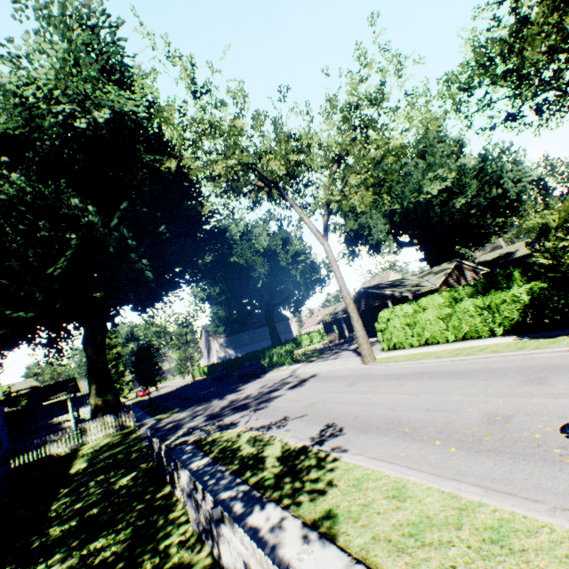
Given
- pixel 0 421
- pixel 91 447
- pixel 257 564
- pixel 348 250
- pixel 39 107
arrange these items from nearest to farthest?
pixel 257 564, pixel 39 107, pixel 0 421, pixel 91 447, pixel 348 250

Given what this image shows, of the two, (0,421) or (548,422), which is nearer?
(548,422)

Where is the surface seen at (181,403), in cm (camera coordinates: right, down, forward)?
(-1054, 1218, 2920)

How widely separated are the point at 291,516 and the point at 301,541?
2.64ft

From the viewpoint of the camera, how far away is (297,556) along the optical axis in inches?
98.9

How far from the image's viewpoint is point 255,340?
67062 mm

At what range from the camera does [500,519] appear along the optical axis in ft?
13.3

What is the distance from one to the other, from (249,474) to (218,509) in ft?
13.3

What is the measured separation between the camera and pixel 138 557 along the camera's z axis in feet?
19.3

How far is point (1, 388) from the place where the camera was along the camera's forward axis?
29875mm

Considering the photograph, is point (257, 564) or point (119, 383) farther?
point (119, 383)

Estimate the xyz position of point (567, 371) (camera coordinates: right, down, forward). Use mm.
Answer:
(8406, 2573, 8445)

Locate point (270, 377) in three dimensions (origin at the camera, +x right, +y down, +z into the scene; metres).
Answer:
(-1.33, 8.93, 27.36)

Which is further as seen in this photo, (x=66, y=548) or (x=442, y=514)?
(x=66, y=548)

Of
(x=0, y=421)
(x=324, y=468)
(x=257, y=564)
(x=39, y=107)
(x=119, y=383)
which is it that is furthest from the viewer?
(x=119, y=383)

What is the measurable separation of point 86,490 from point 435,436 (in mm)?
13116

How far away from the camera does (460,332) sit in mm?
16547

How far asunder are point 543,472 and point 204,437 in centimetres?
1220

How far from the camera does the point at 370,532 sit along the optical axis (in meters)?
4.58

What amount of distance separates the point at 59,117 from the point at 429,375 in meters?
22.1

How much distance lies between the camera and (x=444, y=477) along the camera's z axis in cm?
550

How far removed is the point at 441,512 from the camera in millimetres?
4520

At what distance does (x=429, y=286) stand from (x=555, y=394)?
22.9 meters
